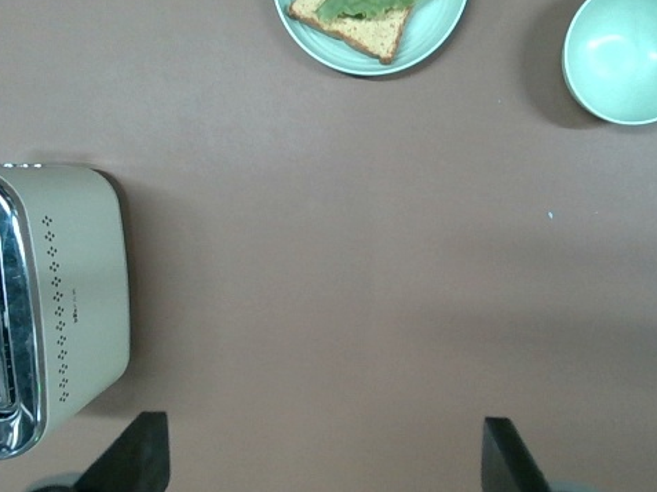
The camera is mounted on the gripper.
**Say how the jaws should travel, in their own frame, to arrive at the toaster. Give it in centimeters. Roughly is fine. Answer in a sentence.**
Using the gripper's own axes, the move from the fingertips to the toaster is 26 cm to the left, 1 cm up and 26 cm forward.

